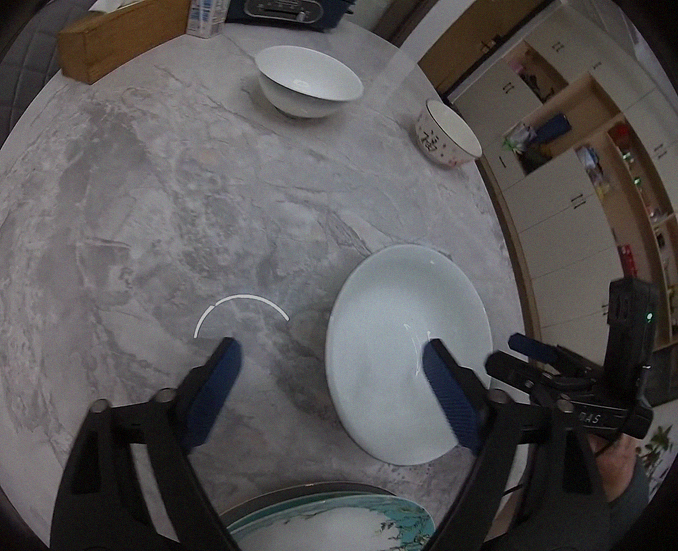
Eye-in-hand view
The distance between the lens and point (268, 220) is 9.0 in.
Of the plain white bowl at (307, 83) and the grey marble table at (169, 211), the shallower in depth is the grey marble table.
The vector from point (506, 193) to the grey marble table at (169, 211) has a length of 119.4 in.
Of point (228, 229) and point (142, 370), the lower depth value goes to point (142, 370).
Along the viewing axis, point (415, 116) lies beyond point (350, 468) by 9.2 in.
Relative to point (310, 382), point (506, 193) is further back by 82.5 in.
